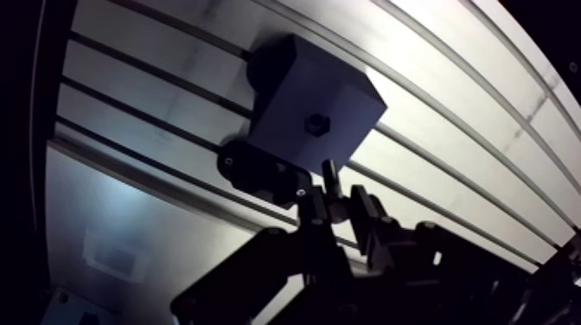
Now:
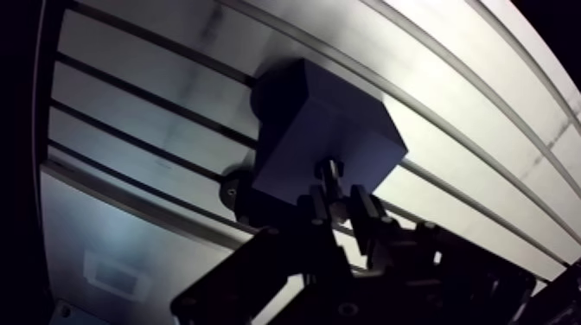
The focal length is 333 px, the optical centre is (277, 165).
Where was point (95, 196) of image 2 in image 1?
[99, 170]
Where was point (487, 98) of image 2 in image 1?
[463, 71]
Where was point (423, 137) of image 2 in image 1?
[405, 108]
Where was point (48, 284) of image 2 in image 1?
[47, 269]
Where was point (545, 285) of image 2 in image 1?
[536, 268]
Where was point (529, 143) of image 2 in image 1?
[508, 116]
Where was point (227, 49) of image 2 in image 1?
[226, 26]
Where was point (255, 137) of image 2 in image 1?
[250, 107]
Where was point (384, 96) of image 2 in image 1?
[367, 68]
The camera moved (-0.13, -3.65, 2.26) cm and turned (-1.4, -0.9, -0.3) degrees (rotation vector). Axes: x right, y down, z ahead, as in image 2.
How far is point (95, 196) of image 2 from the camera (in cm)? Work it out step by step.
Match in image 1: (99, 170)
Lens distortion: too large to triangulate
Depth by eye: about 31.0 cm
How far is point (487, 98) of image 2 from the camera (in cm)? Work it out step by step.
Match in image 1: (463, 71)
Lens distortion: too large to triangulate
Depth by eye: about 24.4 cm
